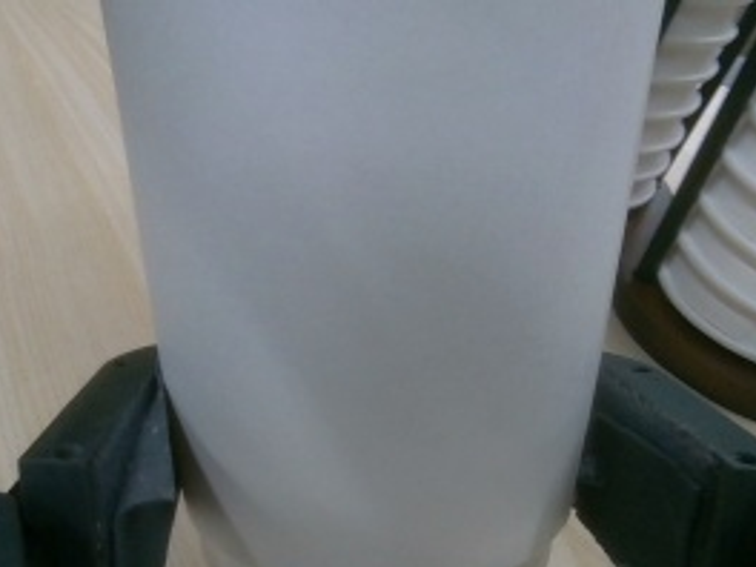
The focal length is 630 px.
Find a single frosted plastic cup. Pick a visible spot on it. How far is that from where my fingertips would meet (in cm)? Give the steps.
Where the fingertips would meet: pixel (363, 380), depth ~ 11.2 cm
Single frosted plastic cup: pixel (382, 287), depth ~ 5.9 cm
Forward = object depth - fingertip depth = 5.9 - 11.2 = -5.3 cm
Right of the fingertips ~ -0.2 cm
Down from the fingertips ~ -1.2 cm
Distance = sqrt(forward**2 + right**2 + down**2) = sqrt((-5.3)**2 + (-0.2)**2 + (-1.2)**2) = 5.4 cm
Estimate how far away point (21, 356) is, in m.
0.178
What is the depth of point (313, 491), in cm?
7.0
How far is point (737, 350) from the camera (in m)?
0.187
